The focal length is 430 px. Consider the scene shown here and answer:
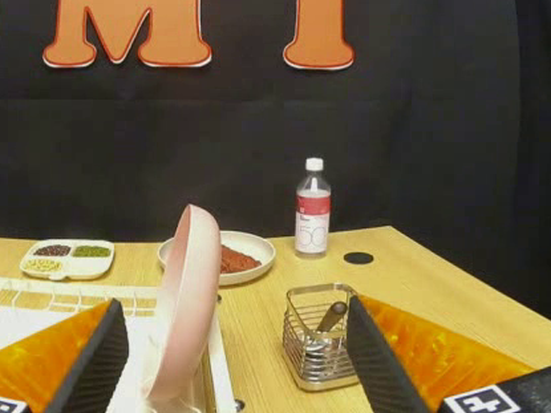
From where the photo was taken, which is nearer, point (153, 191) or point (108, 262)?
point (108, 262)

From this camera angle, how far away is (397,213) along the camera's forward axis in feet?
3.234

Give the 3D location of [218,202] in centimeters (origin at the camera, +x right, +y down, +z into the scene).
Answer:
(-11.8, -0.8, 90.4)

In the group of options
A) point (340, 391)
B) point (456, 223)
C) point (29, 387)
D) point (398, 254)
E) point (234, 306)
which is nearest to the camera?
point (29, 387)

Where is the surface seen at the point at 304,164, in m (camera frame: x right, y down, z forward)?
(0.062, -0.101, 0.913)

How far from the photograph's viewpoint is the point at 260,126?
0.875 m

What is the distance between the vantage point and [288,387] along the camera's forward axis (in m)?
0.413

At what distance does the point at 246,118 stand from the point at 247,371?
591mm

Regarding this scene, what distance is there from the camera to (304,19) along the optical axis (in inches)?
32.58

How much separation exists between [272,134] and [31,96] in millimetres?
521

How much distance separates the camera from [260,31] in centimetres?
81.9

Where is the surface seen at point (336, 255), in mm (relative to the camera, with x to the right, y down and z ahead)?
(111, 104, 783)

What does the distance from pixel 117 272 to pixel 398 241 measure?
1.738 ft

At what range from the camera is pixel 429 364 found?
0.104m

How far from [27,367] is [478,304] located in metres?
0.583

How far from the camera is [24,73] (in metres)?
0.757

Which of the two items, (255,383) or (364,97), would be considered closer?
(255,383)

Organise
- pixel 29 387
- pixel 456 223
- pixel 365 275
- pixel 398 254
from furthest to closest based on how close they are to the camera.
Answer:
1. pixel 456 223
2. pixel 398 254
3. pixel 365 275
4. pixel 29 387

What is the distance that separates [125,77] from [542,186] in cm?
100.4

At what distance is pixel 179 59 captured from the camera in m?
0.806

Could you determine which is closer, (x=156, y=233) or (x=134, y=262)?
(x=134, y=262)

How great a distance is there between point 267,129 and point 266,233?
254 mm

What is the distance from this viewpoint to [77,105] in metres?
0.797
